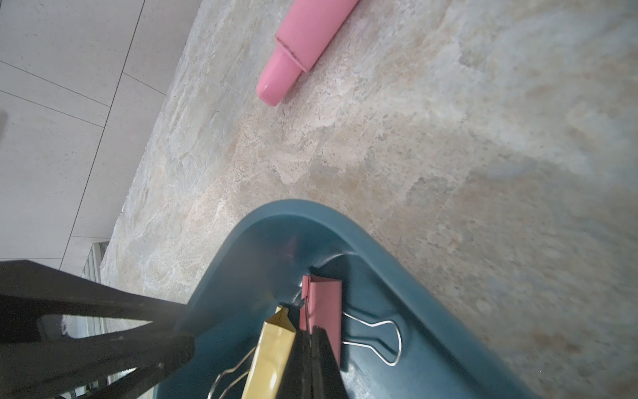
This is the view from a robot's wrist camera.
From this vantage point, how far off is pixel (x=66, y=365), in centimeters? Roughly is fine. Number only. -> 8
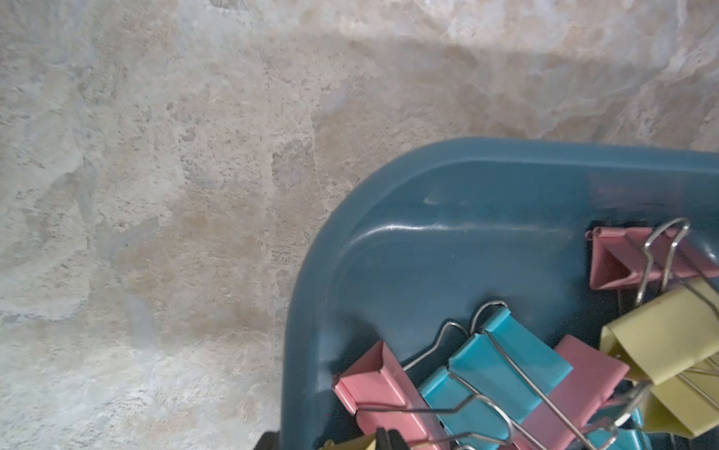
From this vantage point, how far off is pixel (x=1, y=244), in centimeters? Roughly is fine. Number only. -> 11
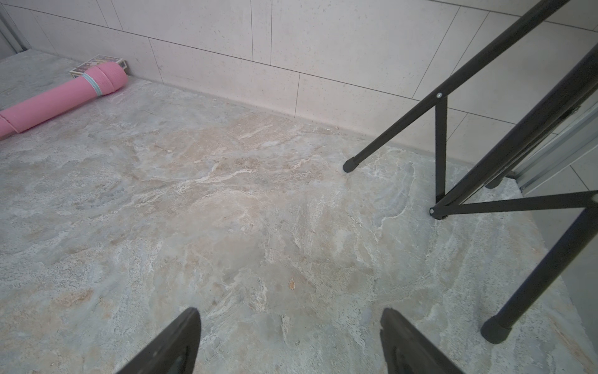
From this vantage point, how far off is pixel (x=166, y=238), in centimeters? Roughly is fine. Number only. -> 27
